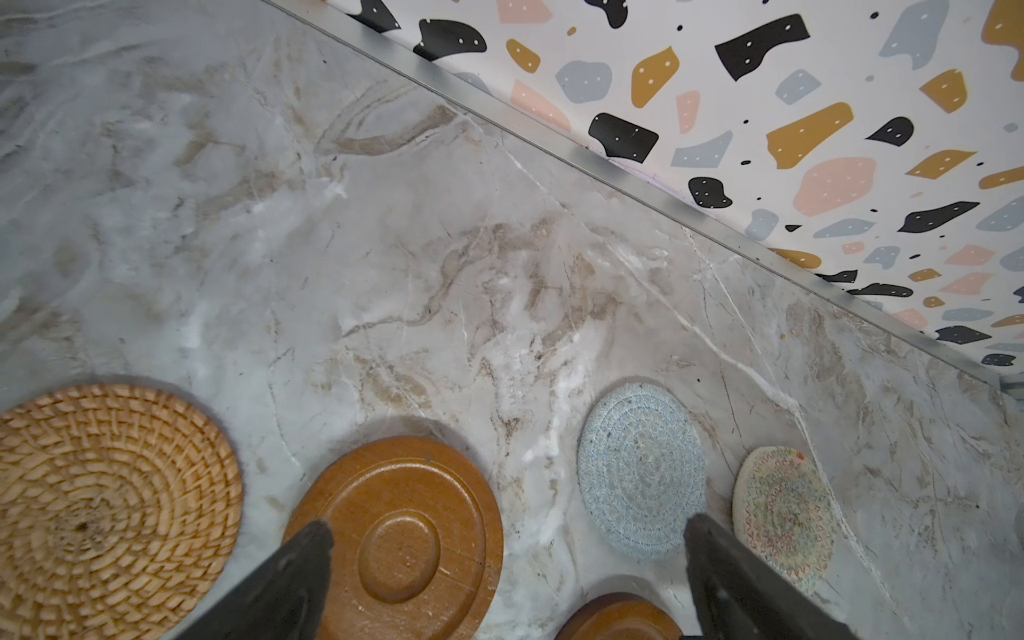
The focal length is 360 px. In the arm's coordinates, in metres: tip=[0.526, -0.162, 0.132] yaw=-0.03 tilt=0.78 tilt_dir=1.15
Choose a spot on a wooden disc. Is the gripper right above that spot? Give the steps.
Wooden disc: pixel (407, 505)
Going straight down, the gripper lands at: (431, 488)
Gap right in the picture ≈ -0.012 m
Gap up in the picture ≈ -0.007 m
Picture right, in the arm's axes = (cos(yaw), sin(yaw)) = (cos(-0.03), sin(-0.03)) = (1.000, -0.030)
Picture up, in the arm's axes = (-sin(yaw), cos(yaw)) = (0.030, 1.000)
Move = gap right * picture right + gap up * picture up = -0.012 * (1.000, -0.030) + (-0.007) * (0.030, 1.000) = (-0.012, -0.007) m
Goal = tip + move = (0.526, -0.162) + (-0.012, -0.007) = (0.514, -0.169) m
Length of the move = sqrt((-0.012)^2 + (-0.007)^2) = 0.014 m
Lined up (within 0.02 m)? 0.014 < 0.02, so yes
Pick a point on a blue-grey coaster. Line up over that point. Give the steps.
Blue-grey coaster: pixel (638, 454)
Going straight down, the gripper lands at: (431, 488)
Gap right in the picture ≈ 0.141 m
Gap up in the picture ≈ 0.012 m
Picture right, in the arm's axes = (cos(yaw), sin(yaw)) = (cos(-0.03), sin(-0.03)) = (1.000, -0.030)
Picture up, in the arm's axes = (-sin(yaw), cos(yaw)) = (0.030, 1.000)
Move = gap right * picture right + gap up * picture up = 0.141 * (1.000, -0.030) + 0.012 * (0.030, 1.000) = (0.141, 0.008) m
Goal = tip + move = (0.526, -0.162) + (0.141, 0.008) = (0.667, -0.154) m
Length of the move = sqrt(0.141^2 + 0.008^2) = 0.141 m
Lined up to begin with (within 0.02 m)? 0.141 >= 0.02, so no
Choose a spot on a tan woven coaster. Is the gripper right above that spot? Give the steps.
Tan woven coaster: pixel (119, 470)
Going straight down, the gripper lands at: (431, 488)
Gap right in the picture ≈ -0.133 m
Gap up in the picture ≈ 0.013 m
Picture right, in the arm's axes = (cos(yaw), sin(yaw)) = (cos(-0.03), sin(-0.03)) = (1.000, -0.030)
Picture up, in the arm's axes = (-sin(yaw), cos(yaw)) = (0.030, 1.000)
Move = gap right * picture right + gap up * picture up = -0.133 * (1.000, -0.030) + 0.013 * (0.030, 1.000) = (-0.133, 0.017) m
Goal = tip + move = (0.526, -0.162) + (-0.133, 0.017) = (0.393, -0.145) m
Length of the move = sqrt((-0.133)^2 + 0.017^2) = 0.134 m
Lined up (within 0.02 m)? 0.134 >= 0.02, so no
